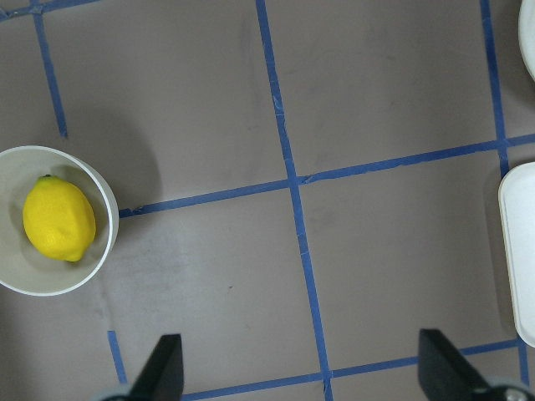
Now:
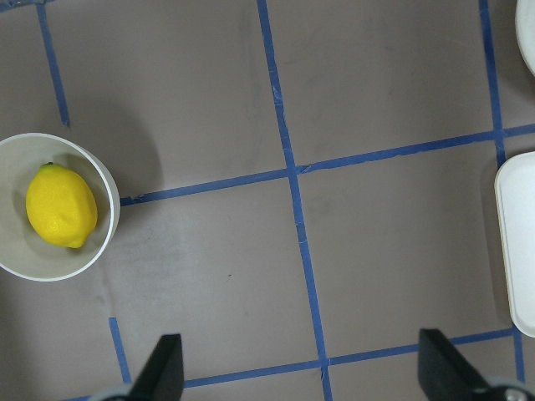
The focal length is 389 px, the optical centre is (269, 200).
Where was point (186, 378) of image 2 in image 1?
[187, 391]
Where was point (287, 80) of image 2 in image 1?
[287, 90]
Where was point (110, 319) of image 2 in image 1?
[109, 332]
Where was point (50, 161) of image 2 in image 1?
[48, 173]
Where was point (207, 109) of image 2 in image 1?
[207, 120]
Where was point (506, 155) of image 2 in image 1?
[510, 165]
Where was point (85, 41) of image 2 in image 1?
[83, 51]
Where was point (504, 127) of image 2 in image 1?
[507, 136]
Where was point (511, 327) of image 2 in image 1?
[515, 338]
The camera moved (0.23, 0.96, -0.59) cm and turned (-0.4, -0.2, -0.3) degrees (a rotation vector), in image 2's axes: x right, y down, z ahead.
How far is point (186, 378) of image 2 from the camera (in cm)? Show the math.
Match in image 1: (187, 391)
Lens distortion: small
With the camera's turn undone = (187, 391) rotated by (0.4, 0.2, 0.3) degrees = (188, 387)
Disparity in y = 387 - 378 = 9 px, too small to triangulate
Depth by eye ~ 48.6 cm
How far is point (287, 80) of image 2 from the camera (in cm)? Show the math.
Match in image 1: (287, 90)
Lens distortion: small
With the camera's turn undone = (287, 90) rotated by (0.4, 0.2, 0.3) degrees = (289, 87)
Disparity in y = 87 - 80 = 7 px, too small to triangulate
Depth by eye ~ 43.4 cm
